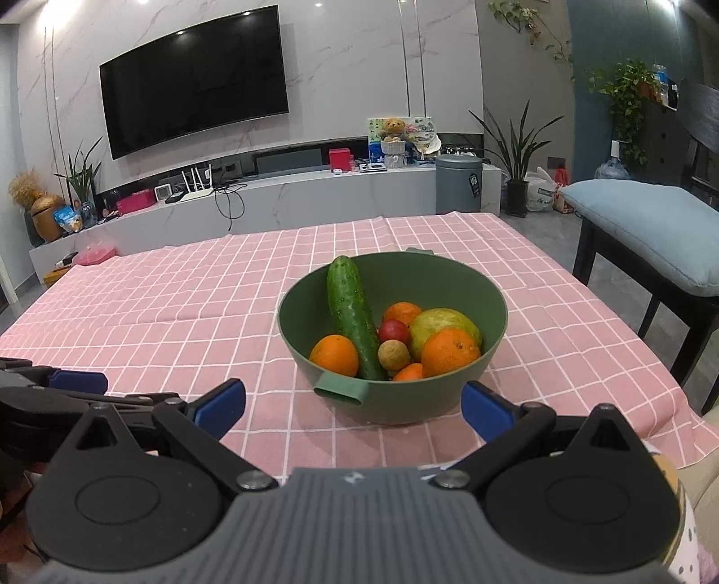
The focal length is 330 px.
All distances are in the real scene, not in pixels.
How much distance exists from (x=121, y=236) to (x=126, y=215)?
0.486 feet

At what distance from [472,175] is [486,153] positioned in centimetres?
57.6

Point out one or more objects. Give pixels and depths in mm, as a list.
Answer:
- cucumber (352, 315): 296 mm
- bowl (492, 310): 280 mm

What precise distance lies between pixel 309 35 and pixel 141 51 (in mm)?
1022

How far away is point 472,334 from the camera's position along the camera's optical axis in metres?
0.275

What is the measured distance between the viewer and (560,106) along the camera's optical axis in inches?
66.19

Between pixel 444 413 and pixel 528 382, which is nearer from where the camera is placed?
pixel 444 413

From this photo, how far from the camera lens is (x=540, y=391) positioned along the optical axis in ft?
0.886

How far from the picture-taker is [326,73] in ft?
5.167

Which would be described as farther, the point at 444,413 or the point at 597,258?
the point at 597,258

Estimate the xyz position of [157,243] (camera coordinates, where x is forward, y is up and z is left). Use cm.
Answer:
(176.3, 35.7, 119.5)

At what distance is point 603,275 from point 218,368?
1.595 metres

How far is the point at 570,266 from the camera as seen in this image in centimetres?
132.1

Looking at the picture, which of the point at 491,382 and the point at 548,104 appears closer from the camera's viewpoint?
the point at 491,382

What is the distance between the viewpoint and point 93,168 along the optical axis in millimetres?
1665

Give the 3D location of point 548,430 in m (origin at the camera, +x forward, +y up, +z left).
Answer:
(0.075, -0.034, -0.052)

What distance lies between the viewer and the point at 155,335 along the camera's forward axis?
0.400 m

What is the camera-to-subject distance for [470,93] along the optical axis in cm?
167.1
